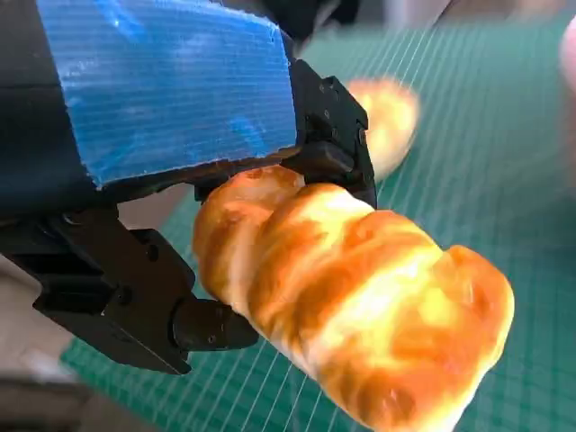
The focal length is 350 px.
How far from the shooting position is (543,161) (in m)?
0.222

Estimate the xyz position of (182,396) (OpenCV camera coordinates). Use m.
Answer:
(-0.055, 0.094, 0.185)

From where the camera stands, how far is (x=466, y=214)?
21.1 cm

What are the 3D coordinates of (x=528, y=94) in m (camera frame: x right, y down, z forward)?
(0.185, -0.094, 0.267)

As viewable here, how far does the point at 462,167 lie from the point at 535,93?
0.100 meters

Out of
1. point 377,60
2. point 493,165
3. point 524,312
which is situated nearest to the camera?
point 524,312

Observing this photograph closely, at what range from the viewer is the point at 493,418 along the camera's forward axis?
143 millimetres

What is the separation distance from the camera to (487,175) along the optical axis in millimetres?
227

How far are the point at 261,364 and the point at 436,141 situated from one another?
0.196m

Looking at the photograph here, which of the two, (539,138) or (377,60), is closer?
(539,138)

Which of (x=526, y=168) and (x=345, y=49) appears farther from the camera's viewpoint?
(x=345, y=49)

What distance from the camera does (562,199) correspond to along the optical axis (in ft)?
0.659

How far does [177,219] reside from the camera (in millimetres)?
276

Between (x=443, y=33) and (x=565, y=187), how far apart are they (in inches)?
9.11

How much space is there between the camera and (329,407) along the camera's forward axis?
0.162 metres

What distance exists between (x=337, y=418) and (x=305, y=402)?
1.6cm

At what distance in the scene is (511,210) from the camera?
0.671ft

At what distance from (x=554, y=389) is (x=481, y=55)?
0.287 metres

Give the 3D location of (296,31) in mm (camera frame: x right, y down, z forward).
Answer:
(26, -497, 931)

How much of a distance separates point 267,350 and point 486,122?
22.3 centimetres

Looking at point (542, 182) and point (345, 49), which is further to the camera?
point (345, 49)

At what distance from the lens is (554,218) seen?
194 millimetres

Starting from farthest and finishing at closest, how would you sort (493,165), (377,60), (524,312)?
(377,60) > (493,165) > (524,312)
